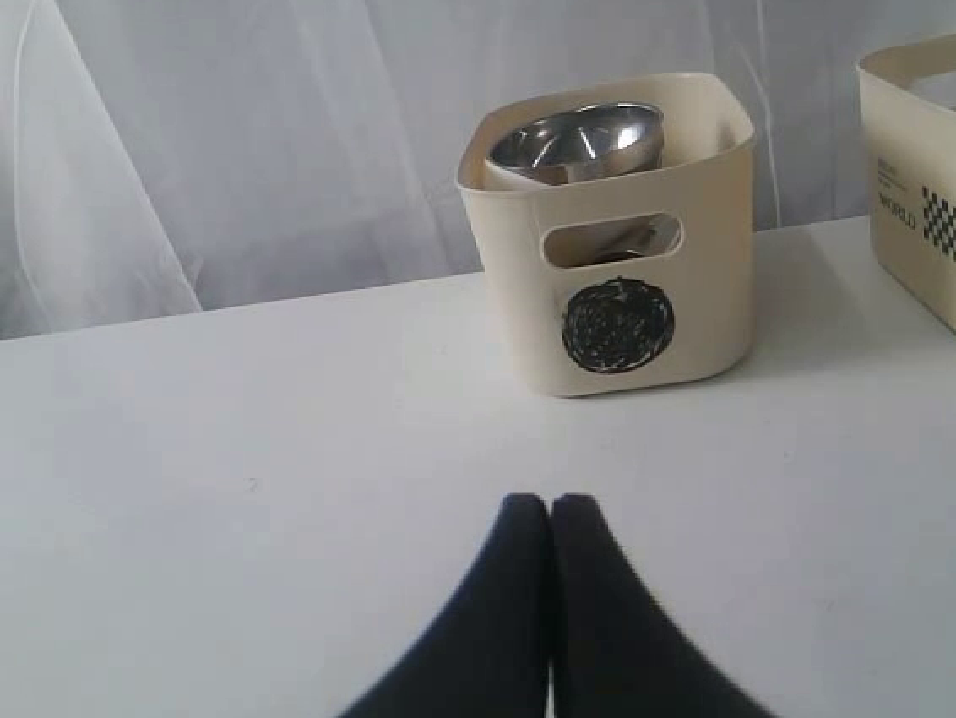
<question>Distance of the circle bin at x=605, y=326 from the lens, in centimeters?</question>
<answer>Depth: 48.8 cm.</answer>
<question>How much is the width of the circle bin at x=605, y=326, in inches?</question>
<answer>6.1 in wide.</answer>
